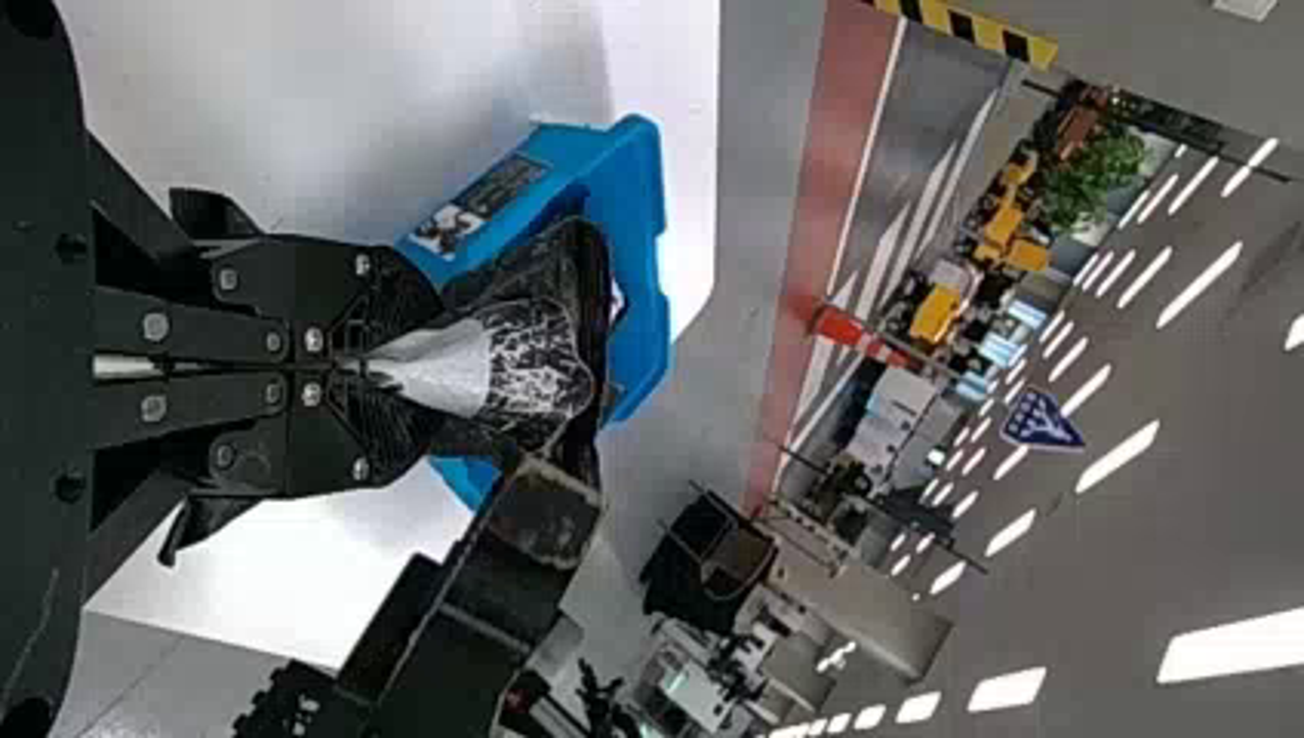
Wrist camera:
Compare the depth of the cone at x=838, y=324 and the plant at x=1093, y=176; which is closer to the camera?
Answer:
The cone
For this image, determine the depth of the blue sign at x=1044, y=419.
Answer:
177.2 in
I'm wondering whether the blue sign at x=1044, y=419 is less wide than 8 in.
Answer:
No
